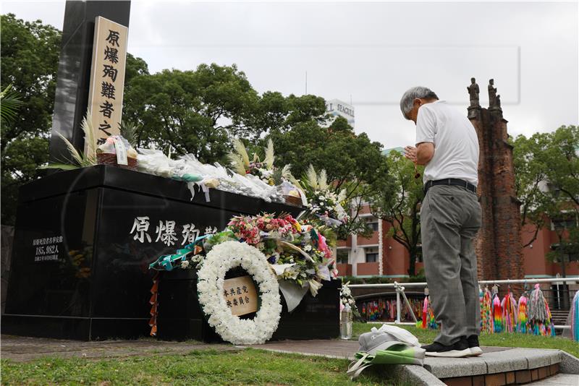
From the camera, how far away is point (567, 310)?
17781mm

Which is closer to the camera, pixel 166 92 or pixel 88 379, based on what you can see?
pixel 88 379

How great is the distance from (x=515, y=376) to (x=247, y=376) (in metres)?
1.84

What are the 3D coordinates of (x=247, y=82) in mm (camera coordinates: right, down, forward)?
(-1925, -5017, 24719)

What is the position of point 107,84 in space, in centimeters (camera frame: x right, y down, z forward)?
(-270, -160, 805)

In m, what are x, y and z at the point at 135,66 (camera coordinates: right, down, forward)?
(-6.37, -5.23, 22.52)

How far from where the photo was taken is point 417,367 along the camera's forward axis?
2996 millimetres

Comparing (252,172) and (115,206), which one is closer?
(115,206)

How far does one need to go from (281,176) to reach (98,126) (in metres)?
2.86

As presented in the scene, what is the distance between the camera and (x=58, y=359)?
320 cm

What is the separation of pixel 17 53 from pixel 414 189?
21967 mm

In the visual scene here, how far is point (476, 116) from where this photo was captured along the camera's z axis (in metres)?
27.5

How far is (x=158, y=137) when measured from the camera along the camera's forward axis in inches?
843

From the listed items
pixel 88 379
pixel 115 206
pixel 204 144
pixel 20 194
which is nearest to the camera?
pixel 88 379

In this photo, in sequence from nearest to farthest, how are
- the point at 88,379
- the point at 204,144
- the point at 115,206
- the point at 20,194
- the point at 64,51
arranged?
the point at 88,379
the point at 115,206
the point at 20,194
the point at 64,51
the point at 204,144

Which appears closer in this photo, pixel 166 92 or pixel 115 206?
pixel 115 206

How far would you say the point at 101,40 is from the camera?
26.5 feet

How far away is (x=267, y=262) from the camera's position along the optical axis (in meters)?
5.50

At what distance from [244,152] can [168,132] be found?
13343 millimetres

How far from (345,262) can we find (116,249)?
4431 cm

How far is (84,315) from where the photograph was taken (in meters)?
5.28

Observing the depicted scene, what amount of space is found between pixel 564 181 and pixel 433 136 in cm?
3160

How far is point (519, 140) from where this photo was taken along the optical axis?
111 ft
